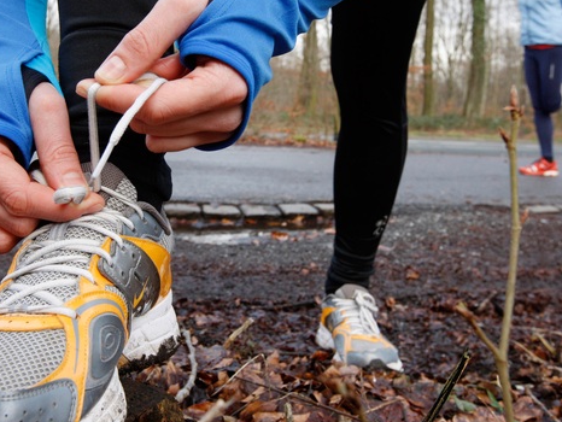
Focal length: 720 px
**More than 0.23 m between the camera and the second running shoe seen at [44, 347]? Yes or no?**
Yes.

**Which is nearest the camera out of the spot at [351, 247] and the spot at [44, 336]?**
The spot at [44, 336].

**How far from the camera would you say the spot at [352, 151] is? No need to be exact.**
0.55 m.

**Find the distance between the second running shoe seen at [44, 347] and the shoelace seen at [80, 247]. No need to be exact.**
0.06 m.

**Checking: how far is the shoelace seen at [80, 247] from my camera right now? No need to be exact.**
0.39 m.

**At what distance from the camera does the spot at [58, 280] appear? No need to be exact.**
0.38 m.

